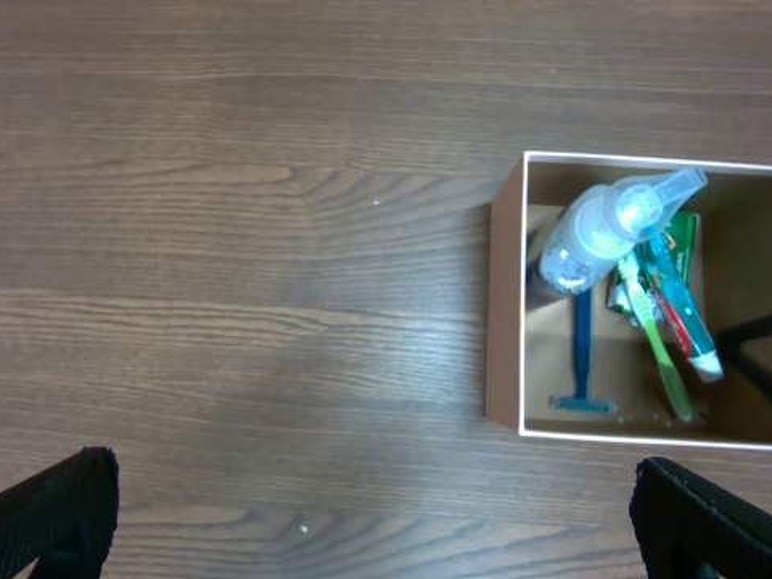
Counting only the direction the gripper points, the green toothbrush is ahead of the jaw tips by 28.9cm.
Counting only the direction the gripper points, the green packet is ahead of the jaw tips by 32.6cm.
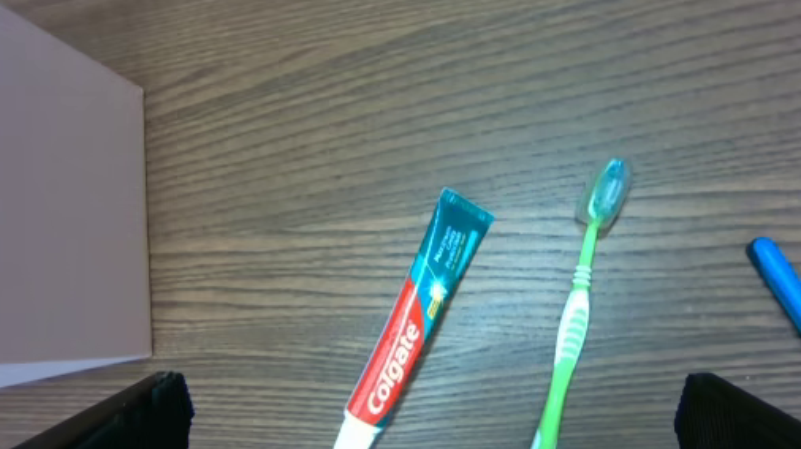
Counting only the direction the gripper points, the toothpaste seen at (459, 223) is ahead of the jaw tips by 17.2cm.
Counting only the direction the gripper points, the green toothbrush is ahead of the jaw tips by 15.9cm.
